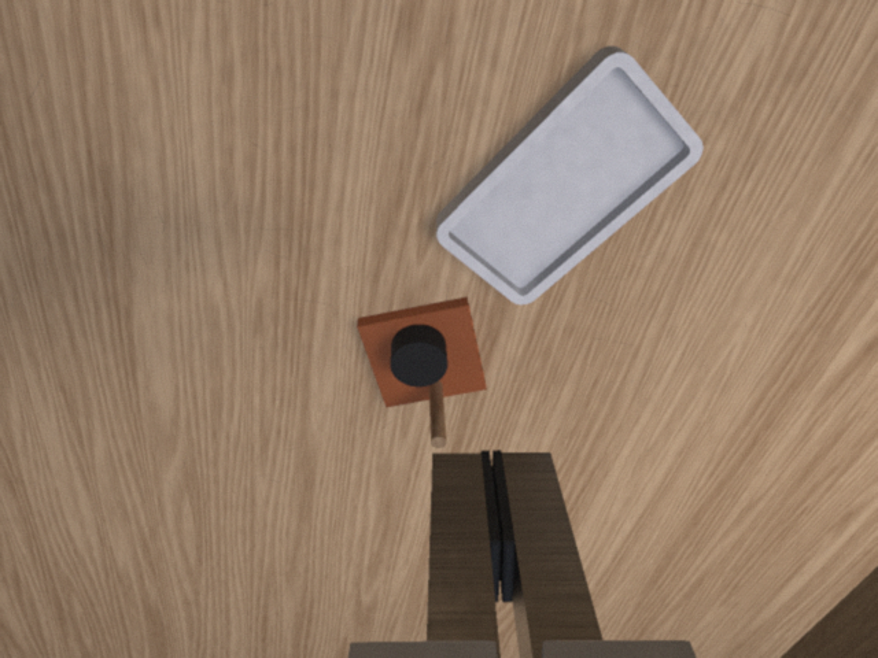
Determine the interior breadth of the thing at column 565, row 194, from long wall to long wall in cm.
Approx. 6 cm
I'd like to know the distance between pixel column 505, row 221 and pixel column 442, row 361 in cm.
Approx. 8 cm
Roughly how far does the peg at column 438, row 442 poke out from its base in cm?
Approx. 4 cm
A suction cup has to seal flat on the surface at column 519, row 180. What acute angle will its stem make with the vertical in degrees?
Approx. 0°
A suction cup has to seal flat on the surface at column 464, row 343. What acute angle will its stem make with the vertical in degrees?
Approx. 0°
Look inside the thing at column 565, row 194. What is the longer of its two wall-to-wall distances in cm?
Approx. 10 cm
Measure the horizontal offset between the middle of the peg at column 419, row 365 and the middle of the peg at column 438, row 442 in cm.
Approx. 3 cm
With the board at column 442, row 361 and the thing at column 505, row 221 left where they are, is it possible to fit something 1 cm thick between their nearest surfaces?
Yes
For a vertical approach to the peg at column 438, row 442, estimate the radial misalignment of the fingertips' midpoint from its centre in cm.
Approx. 12 cm
